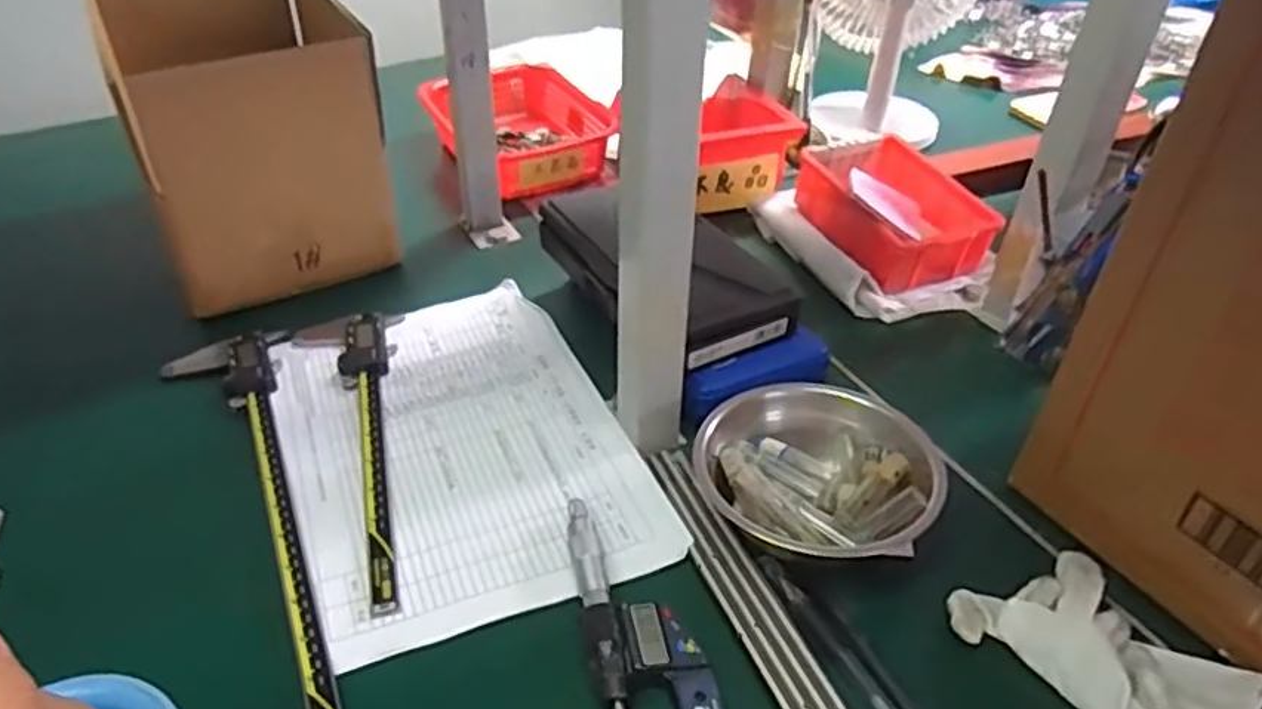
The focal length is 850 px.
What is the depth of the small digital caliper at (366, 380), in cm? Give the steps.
Edges: (375, 314), (373, 616)
Actual span ~ 19.9 cm
Span in the image = sqrt((375 - 373)**2 + (616 - 314)**2) = 302 px
Depth = focal length * actual span / span in the image = 850 * 19.9 / 302 = 56.0 cm
